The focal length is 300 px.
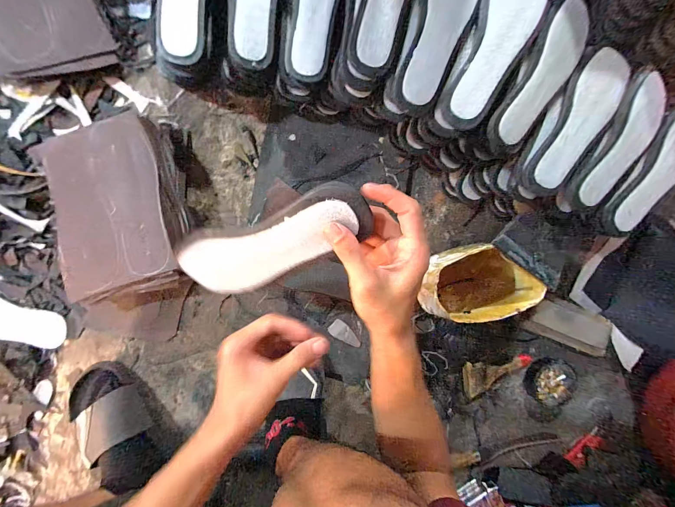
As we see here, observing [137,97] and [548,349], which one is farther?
[548,349]

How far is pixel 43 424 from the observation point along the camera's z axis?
53.4cm

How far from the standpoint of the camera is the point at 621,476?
0.661m

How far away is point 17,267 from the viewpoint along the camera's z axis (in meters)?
0.534

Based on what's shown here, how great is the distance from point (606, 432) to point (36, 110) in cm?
131.1

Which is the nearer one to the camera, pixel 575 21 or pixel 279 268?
pixel 279 268

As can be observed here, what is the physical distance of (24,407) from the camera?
53.5 cm

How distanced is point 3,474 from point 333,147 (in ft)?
2.748

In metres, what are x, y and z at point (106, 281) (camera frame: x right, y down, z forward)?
(-0.362, 0.044, 0.462)

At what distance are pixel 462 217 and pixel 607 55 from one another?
0.313m

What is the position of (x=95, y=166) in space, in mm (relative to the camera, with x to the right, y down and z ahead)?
(-378, -136, 462)

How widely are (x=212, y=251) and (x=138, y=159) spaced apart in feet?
0.859

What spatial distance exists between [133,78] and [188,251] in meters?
0.430

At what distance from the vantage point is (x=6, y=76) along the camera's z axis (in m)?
0.486

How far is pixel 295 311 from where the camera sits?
21.94 inches

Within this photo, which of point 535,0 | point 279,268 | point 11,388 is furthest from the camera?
point 11,388

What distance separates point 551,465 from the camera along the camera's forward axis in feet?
2.119

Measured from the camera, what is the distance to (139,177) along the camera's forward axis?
456 millimetres

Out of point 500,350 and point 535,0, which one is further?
point 500,350

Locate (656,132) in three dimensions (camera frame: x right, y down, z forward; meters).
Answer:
(0.496, -0.188, 0.459)

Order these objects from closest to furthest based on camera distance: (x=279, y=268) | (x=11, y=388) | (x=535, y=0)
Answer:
1. (x=279, y=268)
2. (x=535, y=0)
3. (x=11, y=388)

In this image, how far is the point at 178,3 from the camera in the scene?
0.407 m

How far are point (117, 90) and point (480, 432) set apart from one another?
0.982m
